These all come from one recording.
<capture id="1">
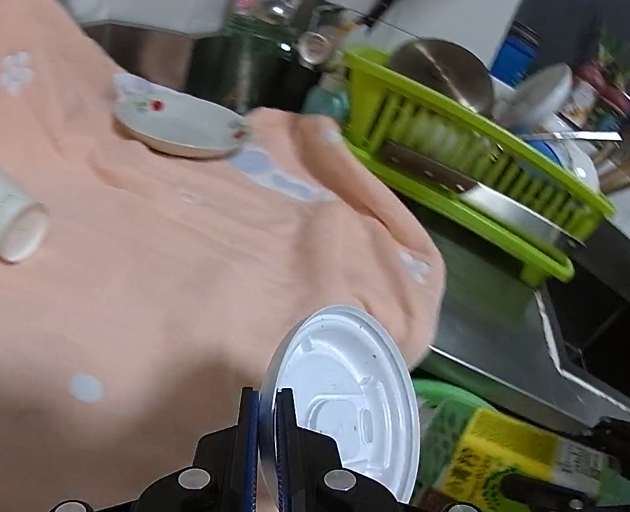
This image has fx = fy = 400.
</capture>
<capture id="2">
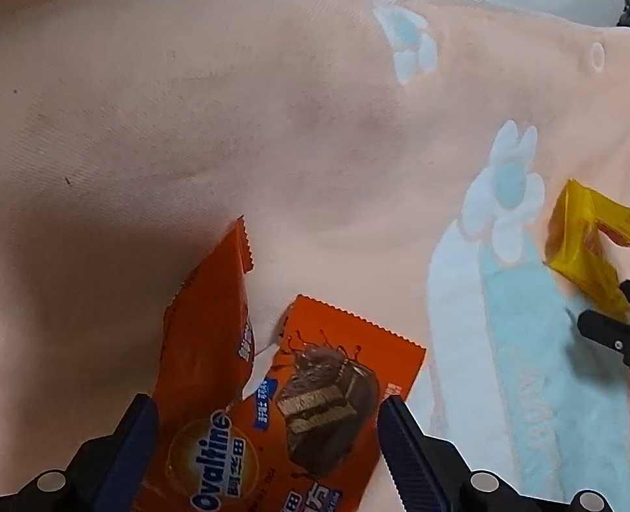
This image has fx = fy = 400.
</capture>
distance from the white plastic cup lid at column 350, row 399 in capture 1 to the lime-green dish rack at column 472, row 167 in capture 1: 410 millimeters
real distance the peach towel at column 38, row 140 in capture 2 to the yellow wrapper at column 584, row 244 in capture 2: 319 millimeters
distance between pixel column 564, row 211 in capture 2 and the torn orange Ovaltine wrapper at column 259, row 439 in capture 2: 281 millimeters
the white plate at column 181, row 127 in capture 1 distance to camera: 506 millimeters
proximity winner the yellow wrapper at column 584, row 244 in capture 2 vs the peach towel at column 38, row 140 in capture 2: the peach towel
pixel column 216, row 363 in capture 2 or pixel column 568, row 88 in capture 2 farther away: pixel column 568, row 88 in capture 2
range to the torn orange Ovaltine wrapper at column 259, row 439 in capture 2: 124 millimeters
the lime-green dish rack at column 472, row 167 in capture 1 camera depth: 474 millimeters
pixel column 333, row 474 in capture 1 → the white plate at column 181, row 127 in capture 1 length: 518 millimeters
